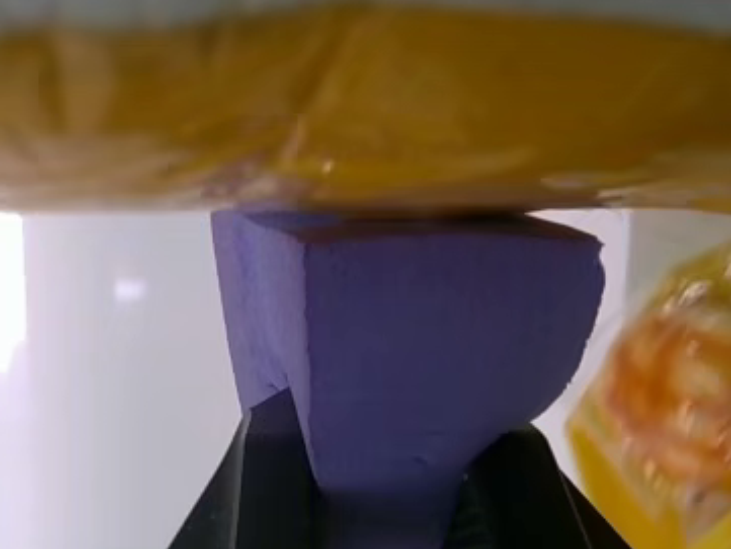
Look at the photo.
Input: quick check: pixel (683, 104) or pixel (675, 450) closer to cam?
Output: pixel (683, 104)
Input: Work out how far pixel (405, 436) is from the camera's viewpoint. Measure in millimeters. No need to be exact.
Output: 70
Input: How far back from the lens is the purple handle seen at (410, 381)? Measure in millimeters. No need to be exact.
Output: 67
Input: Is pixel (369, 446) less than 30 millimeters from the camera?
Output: no
